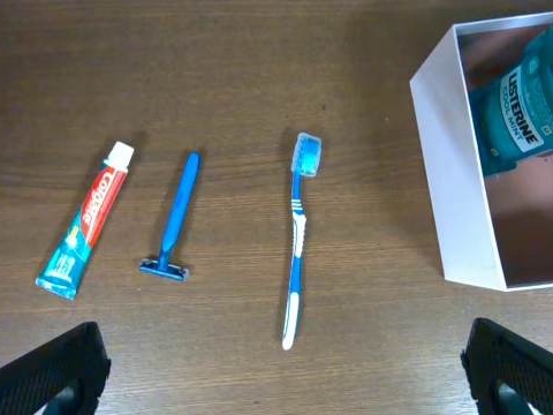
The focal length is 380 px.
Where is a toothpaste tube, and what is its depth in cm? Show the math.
Position in the image: (59, 278)
Endpoints: (53, 292), (126, 145)
Span in the image = √((126 - 53)² + (292 - 145)²) = 164 px
Physical span ≈ 14.1 cm
Distance from the camera = focal length × physical span / span in the image = 380 × 14.1 / 164 = 32.7 cm
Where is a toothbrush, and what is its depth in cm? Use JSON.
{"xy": [307, 153], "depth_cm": 33.3}
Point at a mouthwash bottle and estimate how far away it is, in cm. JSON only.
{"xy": [547, 110], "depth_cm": 22.9}
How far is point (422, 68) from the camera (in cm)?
33.1
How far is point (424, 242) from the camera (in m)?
0.340
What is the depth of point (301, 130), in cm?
35.1
